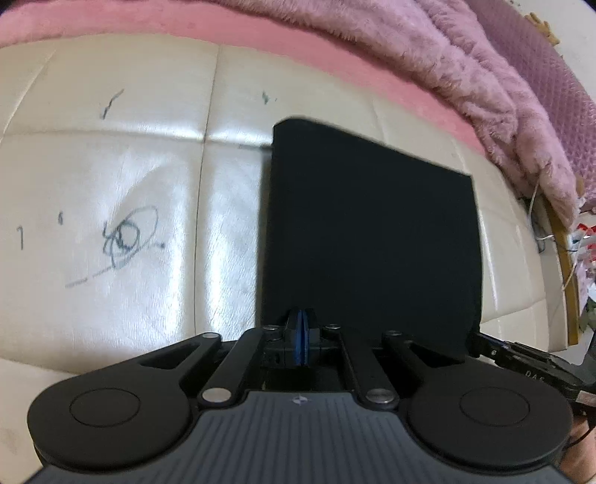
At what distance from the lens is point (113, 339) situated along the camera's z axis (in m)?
0.134

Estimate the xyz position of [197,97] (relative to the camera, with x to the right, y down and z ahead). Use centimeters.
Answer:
(-9.0, -13.4, 21.0)

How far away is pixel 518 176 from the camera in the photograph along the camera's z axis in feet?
1.648

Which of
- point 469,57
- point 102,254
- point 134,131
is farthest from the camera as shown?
point 469,57

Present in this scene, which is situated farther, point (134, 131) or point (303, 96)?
point (303, 96)

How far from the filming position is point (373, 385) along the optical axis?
6.2cm

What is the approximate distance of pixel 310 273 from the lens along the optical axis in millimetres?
176

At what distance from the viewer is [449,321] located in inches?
9.18

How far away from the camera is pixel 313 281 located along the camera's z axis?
0.176m

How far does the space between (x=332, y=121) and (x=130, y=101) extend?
0.200 metres

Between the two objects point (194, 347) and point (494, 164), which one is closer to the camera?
point (194, 347)

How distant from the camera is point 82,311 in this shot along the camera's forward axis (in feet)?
0.423

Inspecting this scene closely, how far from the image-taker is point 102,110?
16.6cm

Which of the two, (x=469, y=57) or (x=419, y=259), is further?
(x=469, y=57)

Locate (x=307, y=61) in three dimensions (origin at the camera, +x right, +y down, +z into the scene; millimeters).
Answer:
(11, -237, 296)

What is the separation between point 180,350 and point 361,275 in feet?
0.469

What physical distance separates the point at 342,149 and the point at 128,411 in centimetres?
21.6

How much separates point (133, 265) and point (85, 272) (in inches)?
1.36

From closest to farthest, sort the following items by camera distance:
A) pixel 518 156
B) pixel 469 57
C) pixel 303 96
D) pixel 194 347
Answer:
pixel 194 347 < pixel 303 96 < pixel 469 57 < pixel 518 156

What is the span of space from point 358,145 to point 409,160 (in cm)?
6.4

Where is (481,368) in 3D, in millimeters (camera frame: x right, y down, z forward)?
(52, 35, 62)

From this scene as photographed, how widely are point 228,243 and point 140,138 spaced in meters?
0.110

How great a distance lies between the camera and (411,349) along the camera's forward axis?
0.284ft
